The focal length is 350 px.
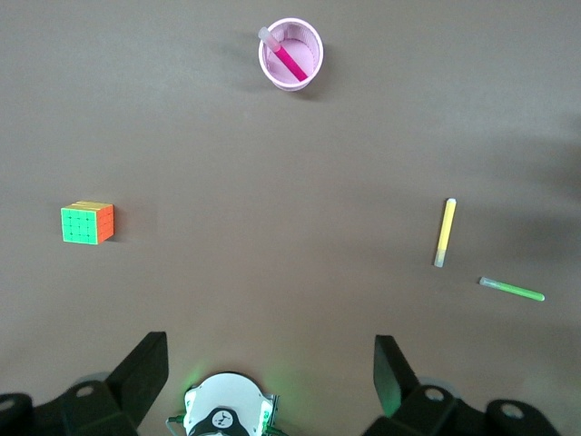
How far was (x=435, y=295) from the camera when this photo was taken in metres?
0.69

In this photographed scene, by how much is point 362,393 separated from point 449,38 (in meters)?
0.70

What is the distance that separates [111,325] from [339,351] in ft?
1.54

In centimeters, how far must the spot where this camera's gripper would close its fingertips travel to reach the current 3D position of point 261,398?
65.9

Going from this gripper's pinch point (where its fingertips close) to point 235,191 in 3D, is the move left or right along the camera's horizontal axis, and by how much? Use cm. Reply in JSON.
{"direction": "left", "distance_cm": 9.4}

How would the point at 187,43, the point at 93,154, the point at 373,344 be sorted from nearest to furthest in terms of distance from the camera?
1. the point at 187,43
2. the point at 93,154
3. the point at 373,344

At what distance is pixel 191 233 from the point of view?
65.9 centimetres

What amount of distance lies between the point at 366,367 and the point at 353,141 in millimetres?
466

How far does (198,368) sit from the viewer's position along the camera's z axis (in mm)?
738

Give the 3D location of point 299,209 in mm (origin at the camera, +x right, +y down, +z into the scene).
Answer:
(11, -23, 646)

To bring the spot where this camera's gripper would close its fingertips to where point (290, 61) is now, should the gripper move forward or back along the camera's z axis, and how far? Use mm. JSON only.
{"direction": "forward", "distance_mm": 362}

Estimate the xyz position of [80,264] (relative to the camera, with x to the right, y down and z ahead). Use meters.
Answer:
(-0.411, 0.083, 0.675)

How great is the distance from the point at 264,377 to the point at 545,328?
0.59 m

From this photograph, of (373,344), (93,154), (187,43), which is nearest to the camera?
(187,43)

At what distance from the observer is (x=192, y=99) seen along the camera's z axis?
595 mm

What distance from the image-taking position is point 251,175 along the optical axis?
2.066 ft

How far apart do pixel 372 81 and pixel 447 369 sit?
599 millimetres

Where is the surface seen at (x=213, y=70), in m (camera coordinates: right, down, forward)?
(-0.132, -0.252, 0.582)

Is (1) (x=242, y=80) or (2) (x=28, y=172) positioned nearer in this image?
(1) (x=242, y=80)

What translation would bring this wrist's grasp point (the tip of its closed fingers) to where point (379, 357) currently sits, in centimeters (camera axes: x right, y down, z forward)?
(4.5, -0.8, -2.3)

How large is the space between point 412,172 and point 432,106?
4.50 inches

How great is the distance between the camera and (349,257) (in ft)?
2.20

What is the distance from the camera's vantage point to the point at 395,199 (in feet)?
2.10

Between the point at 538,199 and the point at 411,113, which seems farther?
the point at 538,199

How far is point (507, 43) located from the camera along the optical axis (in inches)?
22.44

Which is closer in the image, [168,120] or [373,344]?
[168,120]

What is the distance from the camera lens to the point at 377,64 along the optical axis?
57.9 cm
